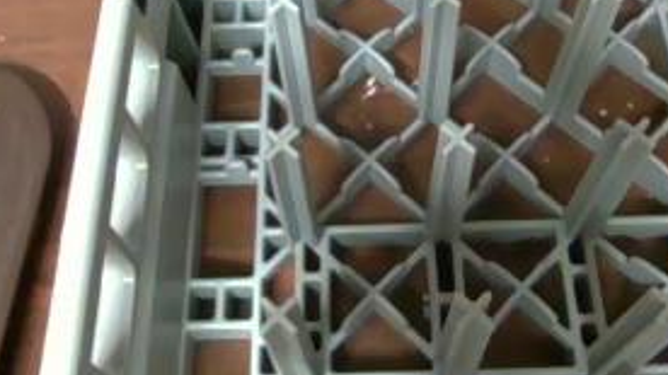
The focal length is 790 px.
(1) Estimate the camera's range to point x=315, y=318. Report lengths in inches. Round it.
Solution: 12 in or so.
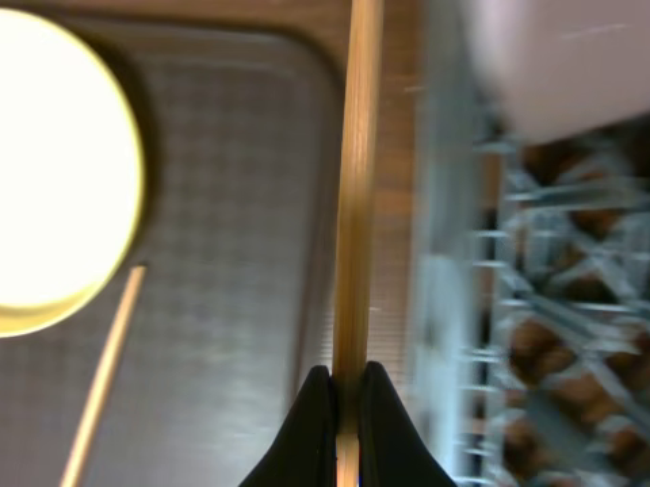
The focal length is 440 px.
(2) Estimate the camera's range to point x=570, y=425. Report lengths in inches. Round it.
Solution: 9 in or so.
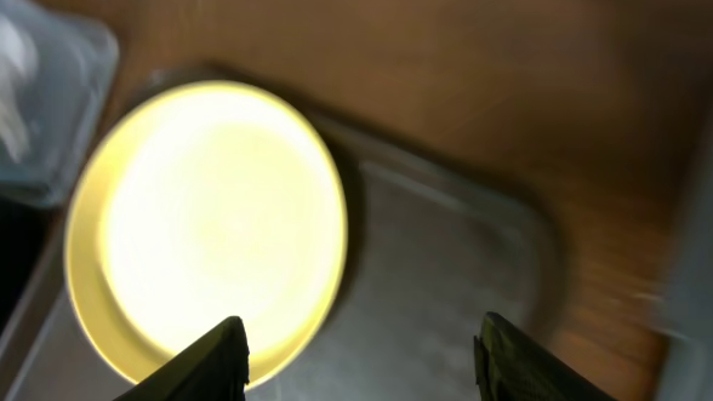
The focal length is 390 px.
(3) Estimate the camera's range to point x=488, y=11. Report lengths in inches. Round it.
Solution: 9 in or so.
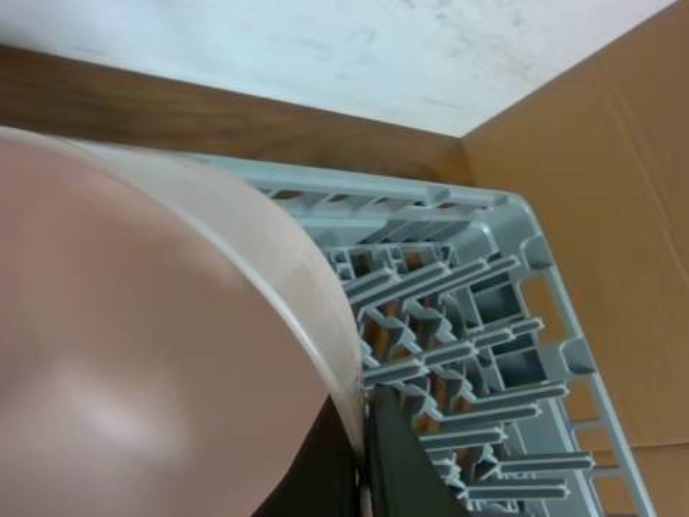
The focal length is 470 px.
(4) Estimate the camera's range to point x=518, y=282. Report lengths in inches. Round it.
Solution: 17 in or so.
